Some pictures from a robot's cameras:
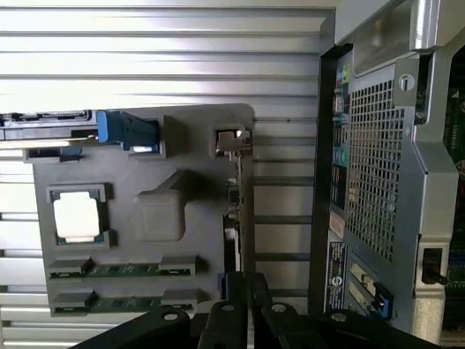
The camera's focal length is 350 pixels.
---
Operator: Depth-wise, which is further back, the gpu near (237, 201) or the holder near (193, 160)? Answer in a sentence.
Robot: The holder is more distant.
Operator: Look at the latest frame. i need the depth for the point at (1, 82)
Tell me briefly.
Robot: 33.4 centimetres from the camera.
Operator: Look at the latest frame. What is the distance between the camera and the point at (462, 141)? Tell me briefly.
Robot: 32.8 centimetres.
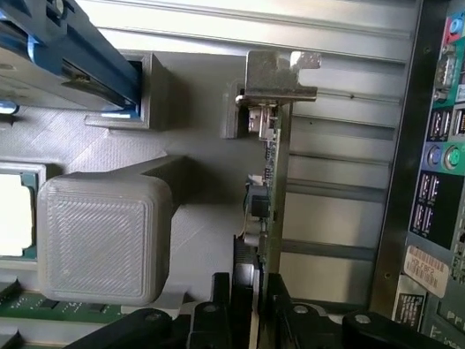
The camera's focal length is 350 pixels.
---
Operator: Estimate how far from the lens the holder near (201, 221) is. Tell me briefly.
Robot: 21.6 centimetres from the camera.
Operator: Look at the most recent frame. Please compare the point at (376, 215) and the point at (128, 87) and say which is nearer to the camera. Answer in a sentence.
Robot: It looks like the point at (128, 87) is nearer.
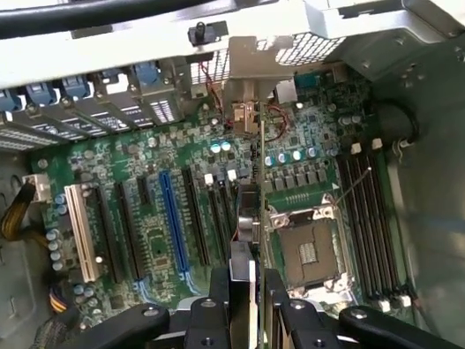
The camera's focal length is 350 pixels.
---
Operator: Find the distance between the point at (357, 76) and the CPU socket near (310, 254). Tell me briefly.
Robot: Around 17.2 centimetres, point to point.
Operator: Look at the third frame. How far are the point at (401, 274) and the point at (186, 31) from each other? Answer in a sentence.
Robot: I get 29.6 centimetres.
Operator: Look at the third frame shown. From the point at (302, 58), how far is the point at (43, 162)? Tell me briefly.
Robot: roughly 24.0 centimetres
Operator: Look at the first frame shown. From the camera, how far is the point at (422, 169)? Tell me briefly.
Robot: Estimated at 18.2 centimetres.
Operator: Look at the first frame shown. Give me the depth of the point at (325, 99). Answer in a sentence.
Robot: That's 32.5 centimetres.
